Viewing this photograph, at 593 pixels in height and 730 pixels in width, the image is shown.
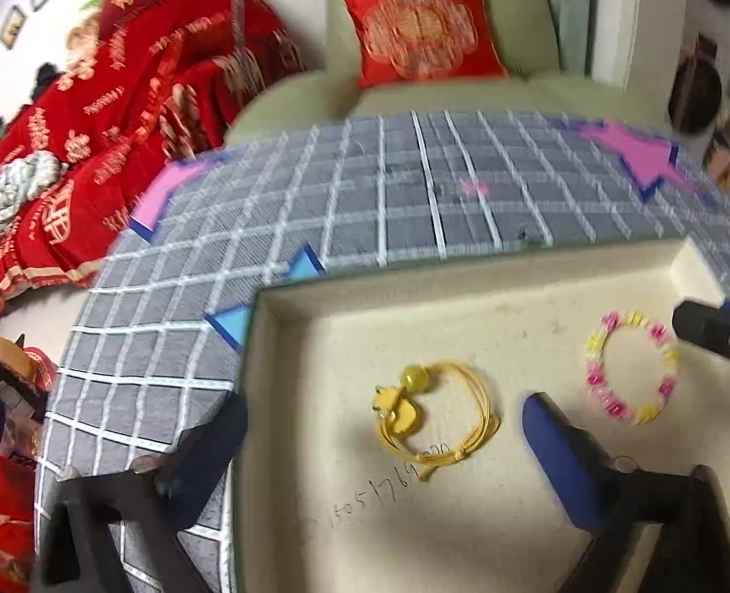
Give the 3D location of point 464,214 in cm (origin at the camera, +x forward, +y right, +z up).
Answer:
(22.7, 7.2, 6.0)

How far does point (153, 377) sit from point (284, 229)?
0.478 ft

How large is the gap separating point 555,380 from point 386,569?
120 mm

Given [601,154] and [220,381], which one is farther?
[601,154]

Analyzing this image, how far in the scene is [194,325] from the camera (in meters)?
0.20

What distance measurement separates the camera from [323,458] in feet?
0.46

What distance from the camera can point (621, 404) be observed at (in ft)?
0.40

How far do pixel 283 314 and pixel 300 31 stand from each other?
1.55 meters

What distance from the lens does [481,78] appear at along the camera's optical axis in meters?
0.69

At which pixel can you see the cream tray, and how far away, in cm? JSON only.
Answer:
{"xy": [488, 276], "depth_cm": 16.7}

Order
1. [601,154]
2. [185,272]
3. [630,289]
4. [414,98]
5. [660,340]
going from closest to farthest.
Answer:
1. [660,340]
2. [630,289]
3. [185,272]
4. [601,154]
5. [414,98]

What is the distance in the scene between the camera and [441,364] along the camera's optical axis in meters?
0.15

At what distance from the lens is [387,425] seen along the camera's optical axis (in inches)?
5.39

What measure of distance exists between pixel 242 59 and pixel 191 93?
0.700ft

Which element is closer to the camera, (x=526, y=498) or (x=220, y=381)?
(x=526, y=498)

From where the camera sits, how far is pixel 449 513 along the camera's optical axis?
11.5cm

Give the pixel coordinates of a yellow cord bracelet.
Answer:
[429, 418]

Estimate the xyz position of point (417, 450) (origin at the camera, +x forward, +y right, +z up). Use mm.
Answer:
(135, 23, -69)

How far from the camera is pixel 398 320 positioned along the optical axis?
0.585 feet
